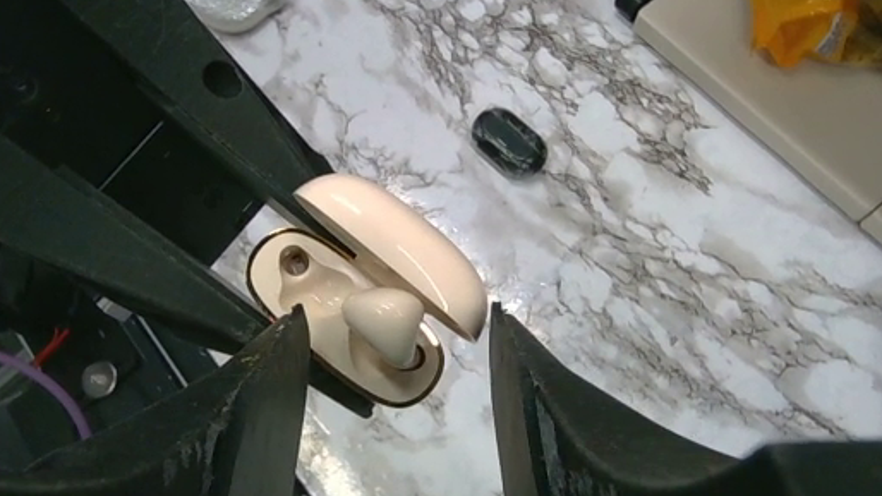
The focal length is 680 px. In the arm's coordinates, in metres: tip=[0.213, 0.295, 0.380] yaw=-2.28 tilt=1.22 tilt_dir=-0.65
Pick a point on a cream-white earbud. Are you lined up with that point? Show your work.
Cream-white earbud: pixel (383, 316)
Going straight down, the gripper lands at: (397, 324)
Gap right in the picture ≈ -0.001 m
Gap up in the picture ≈ 0.000 m
Picture right, in the arm's axes = (cos(yaw), sin(yaw)) = (cos(-2.28), sin(-2.28)) = (-0.651, -0.759)
Picture up, in the arm's axes = (-sin(yaw), cos(yaw)) = (0.759, -0.651)
Move = gap right × picture right + gap up × picture up = -0.001 × (-0.651, -0.759) + 0.000 × (0.759, -0.651) = (0.001, 0.001) m
Goal = tip + move = (0.213, 0.295) + (0.001, 0.001) = (0.214, 0.296) m
Length of the move = √(0.001² + 0.001²) = 0.001 m
Lined up (within 0.02 m)? 0.001 < 0.02, so yes
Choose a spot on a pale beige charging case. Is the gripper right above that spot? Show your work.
Pale beige charging case: pixel (404, 253)
Going straight down, the gripper lands at: (397, 324)
Gap right in the picture ≈ 0.004 m
Gap up in the picture ≈ 0.014 m
Picture right, in the arm's axes = (cos(yaw), sin(yaw)) = (cos(-2.28), sin(-2.28)) = (-0.651, -0.759)
Picture up, in the arm's axes = (-sin(yaw), cos(yaw)) = (0.759, -0.651)
Move = gap right × picture right + gap up × picture up = 0.004 × (-0.651, -0.759) + 0.014 × (0.759, -0.651) = (0.008, -0.012) m
Goal = tip + move = (0.213, 0.295) + (0.008, -0.012) = (0.221, 0.283) m
Length of the move = √(0.008² + (-0.012)²) = 0.014 m
Lined up (within 0.02 m)? 0.014 < 0.02, so yes
